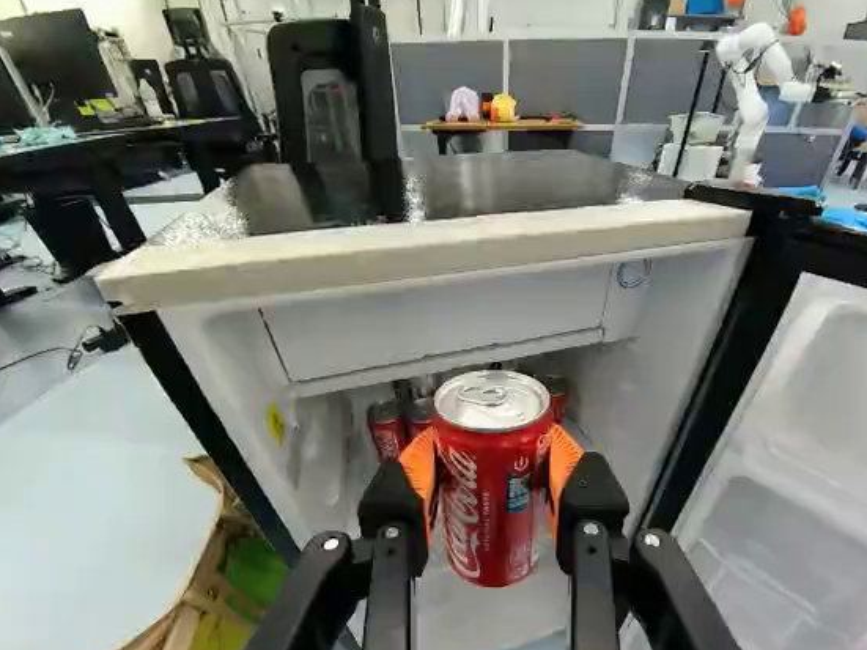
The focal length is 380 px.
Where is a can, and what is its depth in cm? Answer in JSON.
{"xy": [493, 413], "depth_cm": 17.1}
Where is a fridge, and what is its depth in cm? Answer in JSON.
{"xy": [768, 365], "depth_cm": 28.8}
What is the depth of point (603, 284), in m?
0.392
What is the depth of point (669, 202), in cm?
31.7
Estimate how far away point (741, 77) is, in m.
2.024
